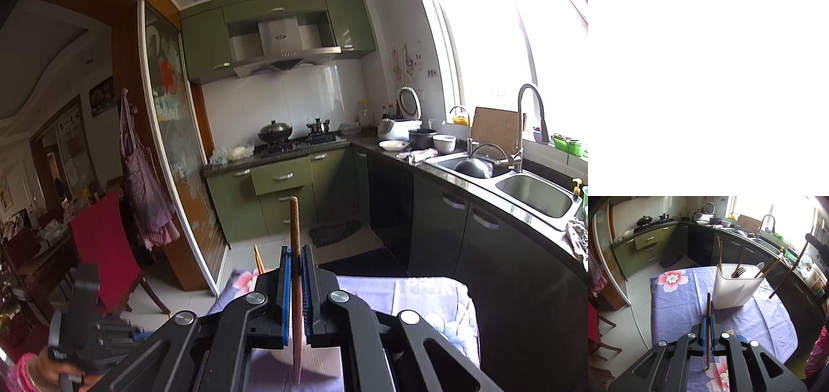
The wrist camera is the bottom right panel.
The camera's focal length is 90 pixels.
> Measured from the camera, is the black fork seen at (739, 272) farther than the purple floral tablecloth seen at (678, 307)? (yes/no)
No.
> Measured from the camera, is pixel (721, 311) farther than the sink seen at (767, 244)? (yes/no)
No.
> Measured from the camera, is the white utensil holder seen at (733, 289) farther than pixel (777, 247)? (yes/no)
No.
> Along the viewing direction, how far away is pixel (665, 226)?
Roughly 115.8 cm.
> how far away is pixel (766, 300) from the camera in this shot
It's roughly 39.7 cm from the lens.
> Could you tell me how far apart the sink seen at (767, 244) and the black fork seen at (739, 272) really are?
Around 112.3 cm, point to point.
